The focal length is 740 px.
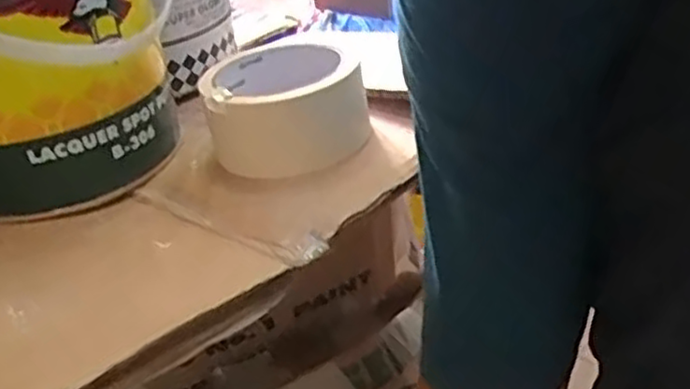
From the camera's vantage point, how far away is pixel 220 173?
440mm

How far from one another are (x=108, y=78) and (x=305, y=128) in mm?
108

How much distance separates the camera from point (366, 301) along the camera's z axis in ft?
1.963

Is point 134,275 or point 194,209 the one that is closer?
point 134,275

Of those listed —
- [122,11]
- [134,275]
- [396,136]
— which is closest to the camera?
[134,275]

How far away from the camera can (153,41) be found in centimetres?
42.4

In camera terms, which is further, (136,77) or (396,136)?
(396,136)

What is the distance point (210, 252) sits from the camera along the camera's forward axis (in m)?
0.372

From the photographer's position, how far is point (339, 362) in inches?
21.23

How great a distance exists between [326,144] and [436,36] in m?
0.164

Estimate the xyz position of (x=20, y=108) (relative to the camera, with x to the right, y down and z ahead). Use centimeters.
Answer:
(-16.3, -4.3, 36.9)

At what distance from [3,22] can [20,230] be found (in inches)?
4.58

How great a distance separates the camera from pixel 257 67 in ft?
1.538

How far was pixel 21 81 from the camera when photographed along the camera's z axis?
1.144 feet

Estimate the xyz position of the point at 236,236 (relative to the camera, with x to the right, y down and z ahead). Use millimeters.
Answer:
(-56, 21, 380)

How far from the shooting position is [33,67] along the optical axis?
34.8 cm

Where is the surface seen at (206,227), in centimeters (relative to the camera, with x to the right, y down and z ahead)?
(-7.4, 1.8, 39.1)

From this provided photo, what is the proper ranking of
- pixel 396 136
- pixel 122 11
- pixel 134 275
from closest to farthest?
1. pixel 134 275
2. pixel 122 11
3. pixel 396 136

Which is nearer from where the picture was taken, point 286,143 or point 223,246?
point 223,246

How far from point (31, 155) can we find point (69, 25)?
0.073m

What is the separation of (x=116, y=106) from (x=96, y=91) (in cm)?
2.6

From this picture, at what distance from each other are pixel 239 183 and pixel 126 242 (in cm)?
7.5

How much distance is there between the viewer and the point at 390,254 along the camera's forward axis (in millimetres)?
599
